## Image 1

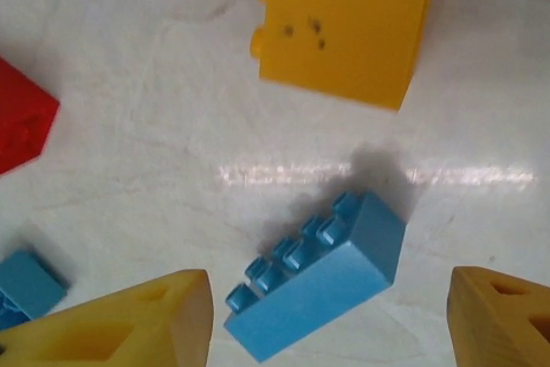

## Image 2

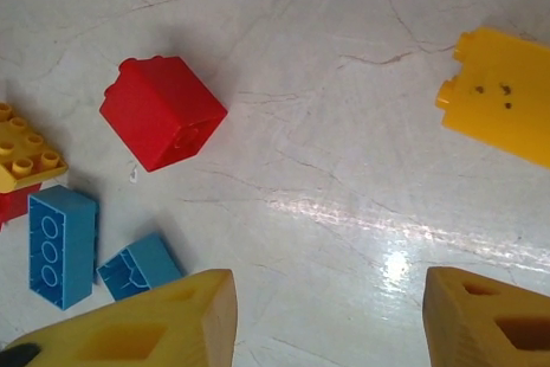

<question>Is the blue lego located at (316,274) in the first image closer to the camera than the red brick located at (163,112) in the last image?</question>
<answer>Yes</answer>
